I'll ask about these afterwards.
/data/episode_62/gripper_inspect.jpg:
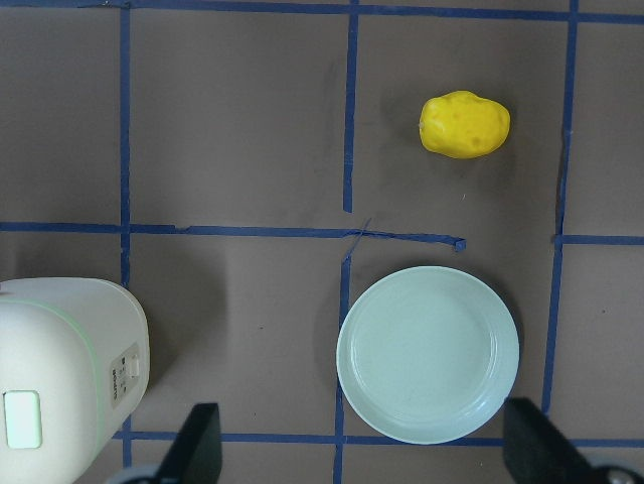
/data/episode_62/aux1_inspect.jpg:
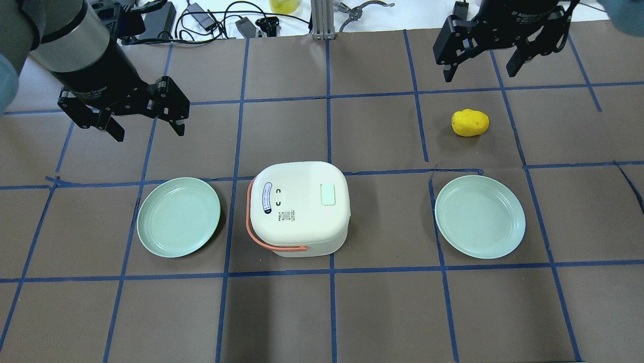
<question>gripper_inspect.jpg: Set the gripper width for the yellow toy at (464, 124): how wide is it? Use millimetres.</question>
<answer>90 mm.</answer>
